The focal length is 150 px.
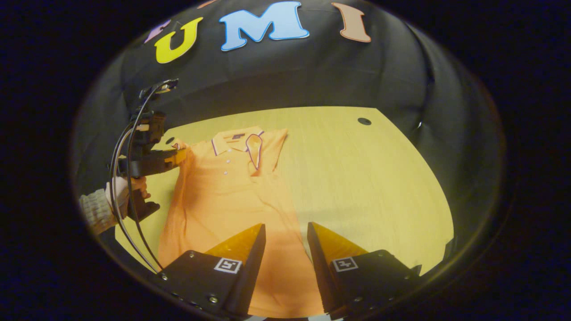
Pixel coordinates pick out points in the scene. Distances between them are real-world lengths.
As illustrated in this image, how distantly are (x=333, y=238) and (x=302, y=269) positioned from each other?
12.1 cm

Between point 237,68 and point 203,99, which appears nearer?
point 237,68

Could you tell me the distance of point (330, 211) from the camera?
0.236 metres

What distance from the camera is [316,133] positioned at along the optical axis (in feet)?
1.363

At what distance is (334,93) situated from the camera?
50.2 cm

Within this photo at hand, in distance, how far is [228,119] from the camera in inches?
21.64

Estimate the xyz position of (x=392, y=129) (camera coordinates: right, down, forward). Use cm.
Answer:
(39.1, -14.7, 40.4)

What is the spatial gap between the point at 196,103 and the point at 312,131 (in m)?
0.547

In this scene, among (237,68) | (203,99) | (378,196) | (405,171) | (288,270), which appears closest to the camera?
(288,270)

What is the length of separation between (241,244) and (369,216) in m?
0.227

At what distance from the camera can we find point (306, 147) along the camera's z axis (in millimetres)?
369

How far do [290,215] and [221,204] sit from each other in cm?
14.3

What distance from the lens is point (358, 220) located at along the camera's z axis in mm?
214

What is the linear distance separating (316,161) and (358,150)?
127 millimetres

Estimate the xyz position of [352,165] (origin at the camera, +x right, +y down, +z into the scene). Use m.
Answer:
(0.154, 0.004, 0.309)

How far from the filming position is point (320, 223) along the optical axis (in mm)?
223

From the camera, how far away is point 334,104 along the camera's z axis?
0.542 metres

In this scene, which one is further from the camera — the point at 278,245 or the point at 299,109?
the point at 299,109

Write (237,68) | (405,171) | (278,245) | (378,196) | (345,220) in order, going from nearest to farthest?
(278,245), (345,220), (378,196), (405,171), (237,68)

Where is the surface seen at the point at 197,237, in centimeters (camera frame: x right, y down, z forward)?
(-17.4, 16.3, 20.5)

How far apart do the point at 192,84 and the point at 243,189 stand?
587 mm

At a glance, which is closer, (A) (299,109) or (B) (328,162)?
(B) (328,162)

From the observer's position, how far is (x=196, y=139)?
0.464 meters
